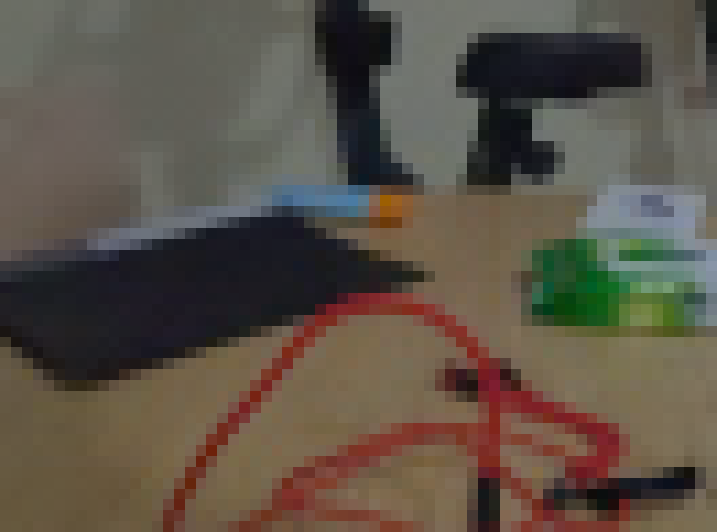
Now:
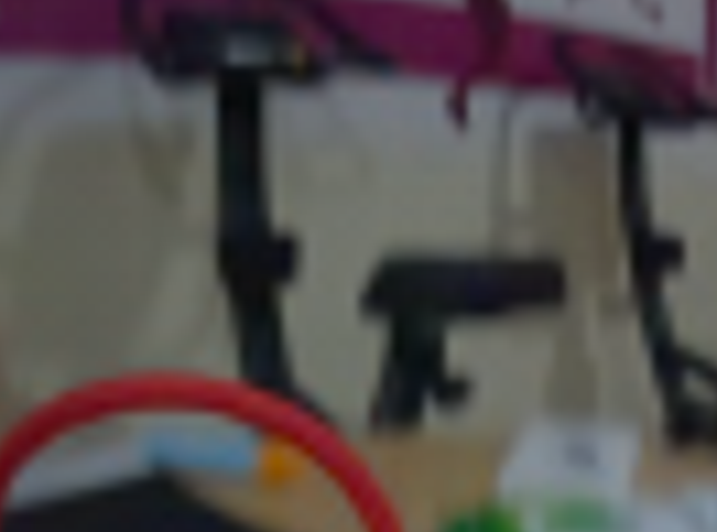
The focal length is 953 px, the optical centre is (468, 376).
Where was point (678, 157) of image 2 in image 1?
out of view
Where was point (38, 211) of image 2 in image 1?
[138, 4]
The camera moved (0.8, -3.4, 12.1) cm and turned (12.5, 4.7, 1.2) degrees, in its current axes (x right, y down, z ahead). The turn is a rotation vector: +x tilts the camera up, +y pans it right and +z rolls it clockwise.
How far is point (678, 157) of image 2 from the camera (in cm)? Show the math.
Same point in image 1: out of view, so can't triangulate
Depth ≈ 287.3 cm
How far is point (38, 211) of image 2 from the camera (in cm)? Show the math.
Same point in image 1: (138, 4)
Lens distortion: too large to triangulate
Depth ≈ 185.3 cm
